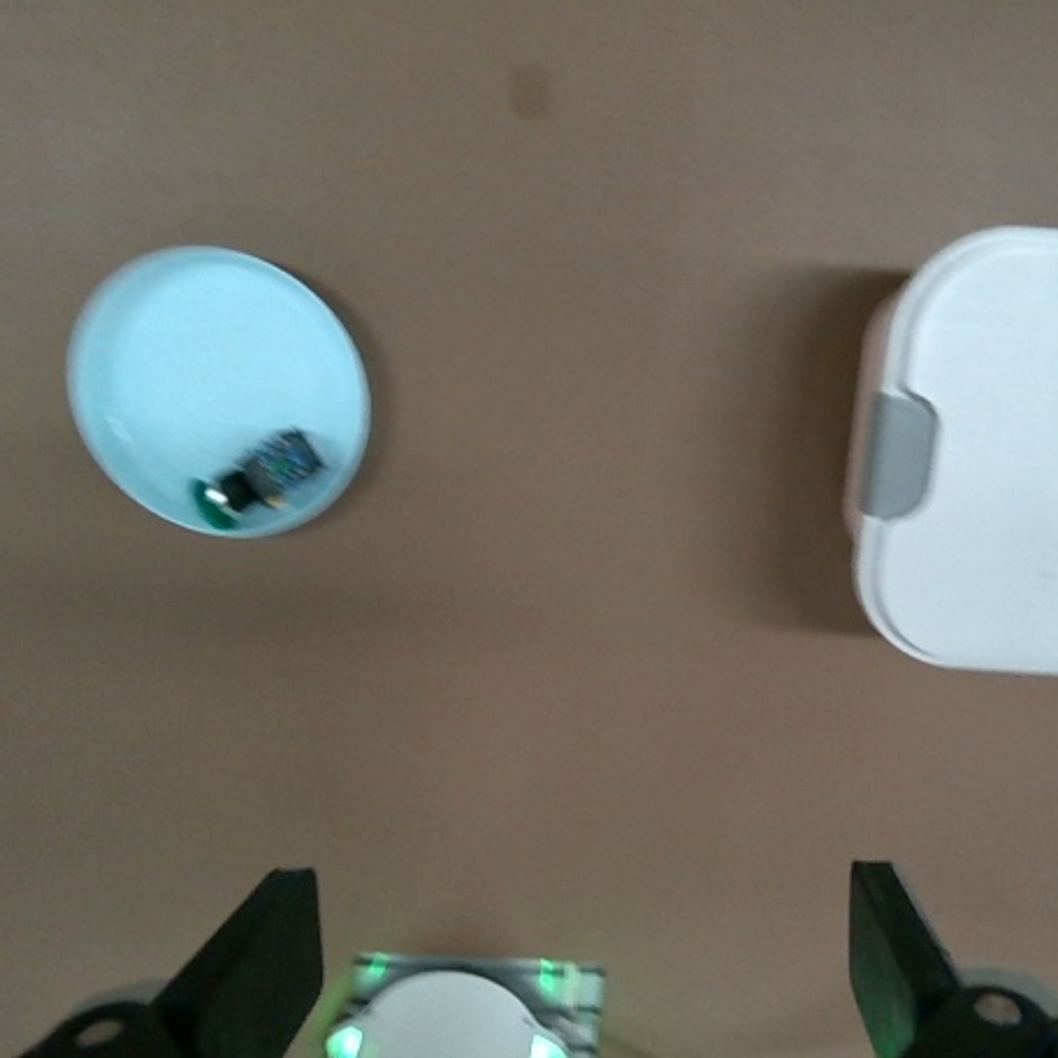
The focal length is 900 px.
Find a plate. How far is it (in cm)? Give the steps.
Pixel: (205, 351)
Endpoints: (107, 280), (330, 503)
Size in pixels = √((330 - 107)² + (503 - 280)²) = 315 px
True size ≈ 19.3 cm
Distance = focal length · true size / size in pixels = 900 · 19.3 / 315 = 55.1 cm
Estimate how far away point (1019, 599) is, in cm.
49.4
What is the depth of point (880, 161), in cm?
57.7
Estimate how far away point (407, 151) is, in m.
0.562
